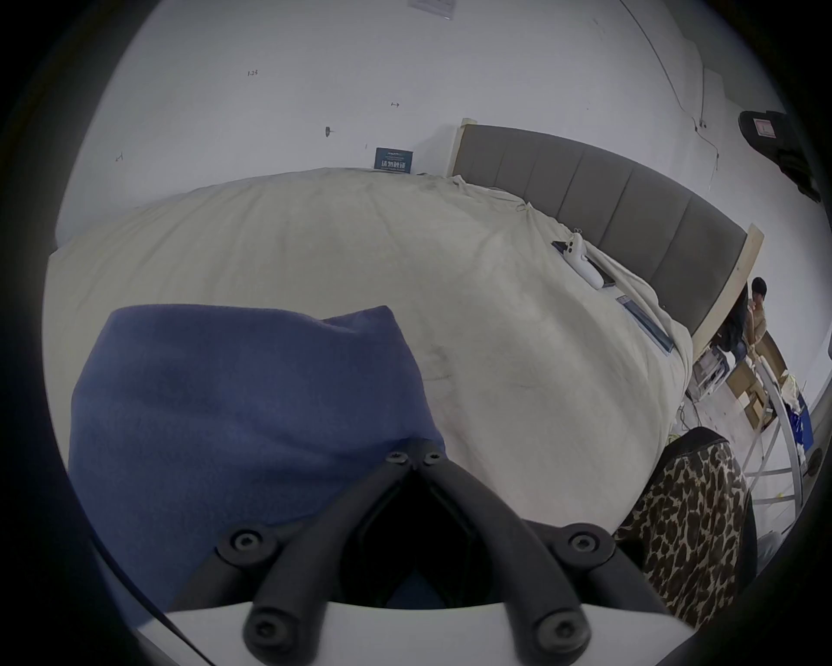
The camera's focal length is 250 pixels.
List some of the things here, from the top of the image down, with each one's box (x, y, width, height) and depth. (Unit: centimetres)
- dark blue box: [374, 147, 39, 26], 91.7 cm
- white game controller: [563, 232, 41, 58], 40.6 cm

